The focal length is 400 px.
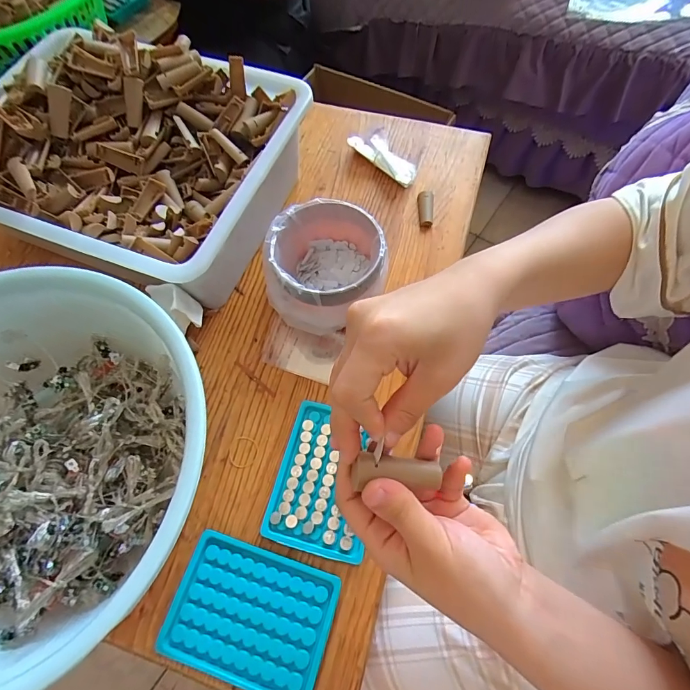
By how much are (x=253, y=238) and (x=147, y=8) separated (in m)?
0.621

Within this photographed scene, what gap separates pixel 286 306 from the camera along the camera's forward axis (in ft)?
1.365

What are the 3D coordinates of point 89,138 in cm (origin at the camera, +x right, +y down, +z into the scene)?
(-28.1, -22.7, 43.9)

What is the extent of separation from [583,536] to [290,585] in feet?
0.780

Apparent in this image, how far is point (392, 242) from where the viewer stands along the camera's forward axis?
51.2cm

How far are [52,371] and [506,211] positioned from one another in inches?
44.07

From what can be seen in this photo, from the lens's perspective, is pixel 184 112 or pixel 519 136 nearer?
pixel 184 112

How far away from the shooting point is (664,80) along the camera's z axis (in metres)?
0.746

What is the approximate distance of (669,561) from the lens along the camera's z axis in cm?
23.2

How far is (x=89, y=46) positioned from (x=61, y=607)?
56.1 centimetres

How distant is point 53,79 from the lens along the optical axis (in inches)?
17.52

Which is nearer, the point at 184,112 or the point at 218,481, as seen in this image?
the point at 218,481

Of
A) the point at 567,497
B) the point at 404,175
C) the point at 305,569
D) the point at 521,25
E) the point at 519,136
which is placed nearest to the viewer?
the point at 567,497

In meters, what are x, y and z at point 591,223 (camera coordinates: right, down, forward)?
(0.177, -0.087, 0.287)

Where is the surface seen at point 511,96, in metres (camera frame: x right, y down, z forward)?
(0.379, -0.565, 0.910)

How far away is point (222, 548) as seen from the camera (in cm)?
35.9

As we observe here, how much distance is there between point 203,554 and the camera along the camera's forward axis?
0.358 m

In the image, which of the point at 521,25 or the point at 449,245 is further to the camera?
the point at 521,25

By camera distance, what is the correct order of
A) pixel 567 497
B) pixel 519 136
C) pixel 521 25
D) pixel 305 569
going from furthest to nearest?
pixel 519 136
pixel 521 25
pixel 305 569
pixel 567 497

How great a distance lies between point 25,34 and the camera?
58.4 centimetres

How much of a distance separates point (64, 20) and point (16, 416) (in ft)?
2.042

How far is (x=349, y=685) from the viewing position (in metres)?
0.326

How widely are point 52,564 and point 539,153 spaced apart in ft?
4.072
